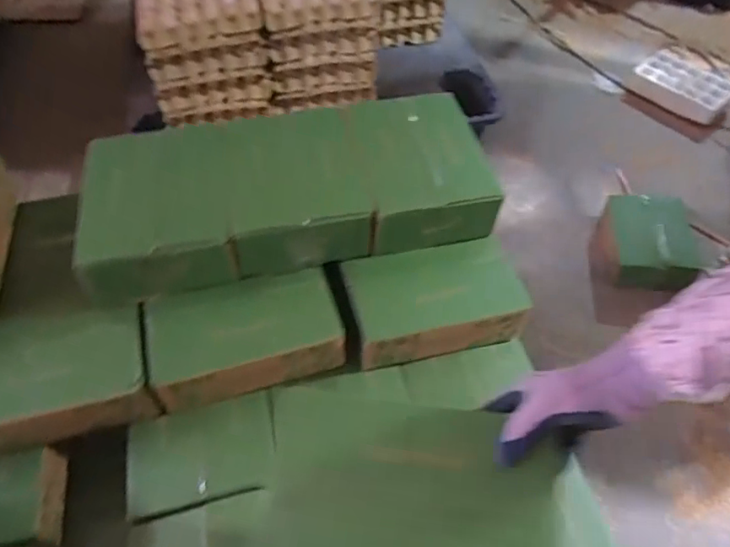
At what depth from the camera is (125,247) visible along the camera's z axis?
0.879m

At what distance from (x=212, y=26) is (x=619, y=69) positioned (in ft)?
5.432

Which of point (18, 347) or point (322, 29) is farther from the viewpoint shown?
point (322, 29)

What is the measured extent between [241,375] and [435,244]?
0.343 m

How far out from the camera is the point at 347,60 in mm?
1645

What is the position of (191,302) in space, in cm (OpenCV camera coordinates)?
(-24.2, 4.0, 76.0)

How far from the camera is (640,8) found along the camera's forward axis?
2425 millimetres

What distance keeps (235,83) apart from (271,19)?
0.209m

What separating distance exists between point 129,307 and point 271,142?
31.1 cm

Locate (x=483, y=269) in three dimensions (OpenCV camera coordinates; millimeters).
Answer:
(177, -6, 815)

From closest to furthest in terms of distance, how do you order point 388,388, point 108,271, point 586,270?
point 108,271 → point 388,388 → point 586,270

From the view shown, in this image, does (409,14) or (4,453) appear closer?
(4,453)

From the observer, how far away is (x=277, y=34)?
156.4cm

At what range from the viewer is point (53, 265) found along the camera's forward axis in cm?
85.6

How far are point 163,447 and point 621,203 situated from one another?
1313 millimetres

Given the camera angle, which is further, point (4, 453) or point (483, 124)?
point (483, 124)

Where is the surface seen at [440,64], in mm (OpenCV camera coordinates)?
(258, -711, 1851)

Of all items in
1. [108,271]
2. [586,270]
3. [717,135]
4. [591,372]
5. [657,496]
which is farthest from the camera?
[717,135]

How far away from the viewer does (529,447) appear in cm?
47.3

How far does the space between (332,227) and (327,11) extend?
1.043 meters

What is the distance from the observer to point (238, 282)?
0.780 metres

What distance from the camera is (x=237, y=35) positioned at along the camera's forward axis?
1.555 meters

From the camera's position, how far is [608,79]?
214.2cm
